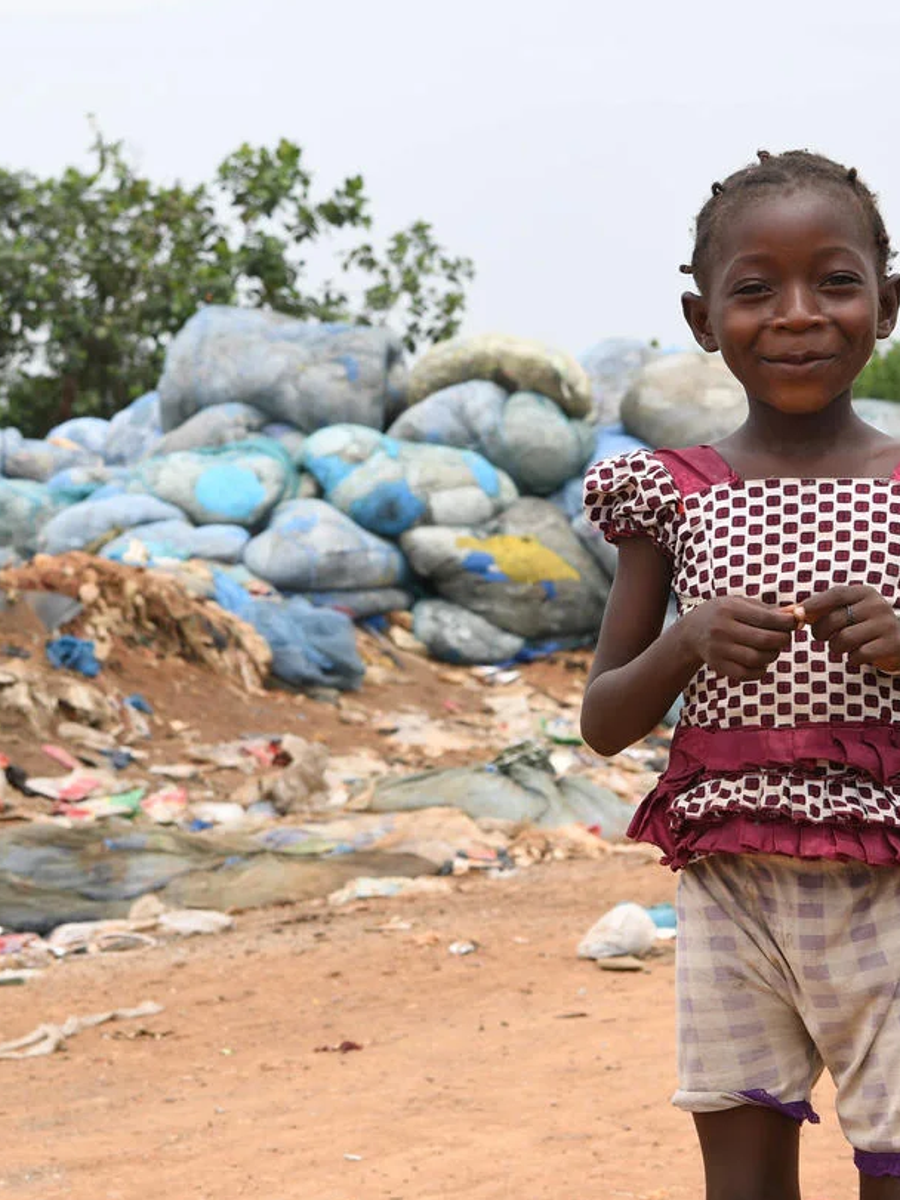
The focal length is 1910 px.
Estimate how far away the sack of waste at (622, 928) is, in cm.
519.5
